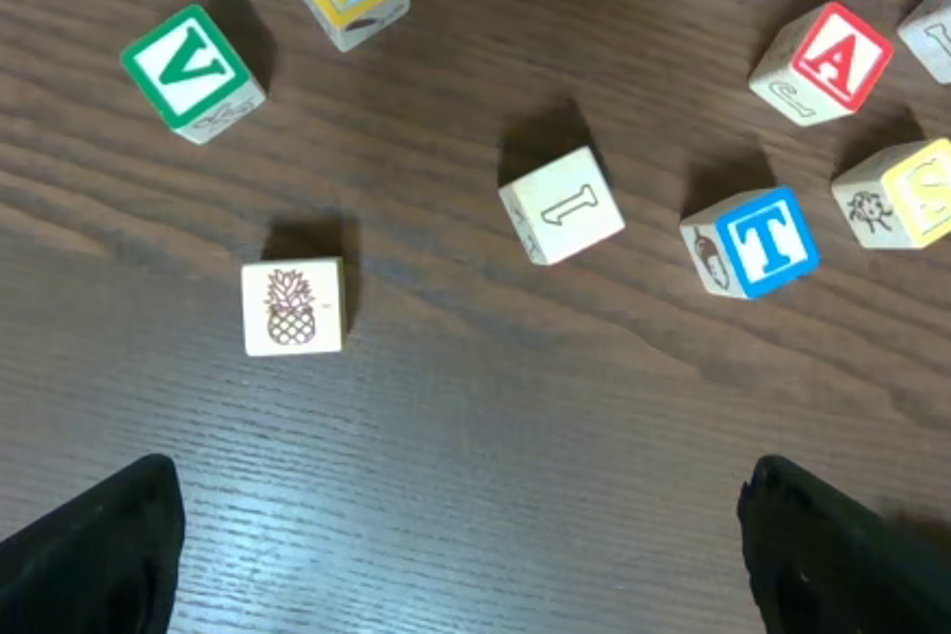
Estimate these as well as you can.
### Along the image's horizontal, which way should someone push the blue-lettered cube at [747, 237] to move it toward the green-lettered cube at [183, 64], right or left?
Left

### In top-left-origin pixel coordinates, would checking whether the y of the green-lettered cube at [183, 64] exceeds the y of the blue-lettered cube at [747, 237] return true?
No

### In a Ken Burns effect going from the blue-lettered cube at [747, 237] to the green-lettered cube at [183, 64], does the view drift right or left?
Left

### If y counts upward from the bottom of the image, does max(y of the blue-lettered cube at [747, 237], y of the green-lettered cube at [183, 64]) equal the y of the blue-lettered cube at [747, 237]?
No

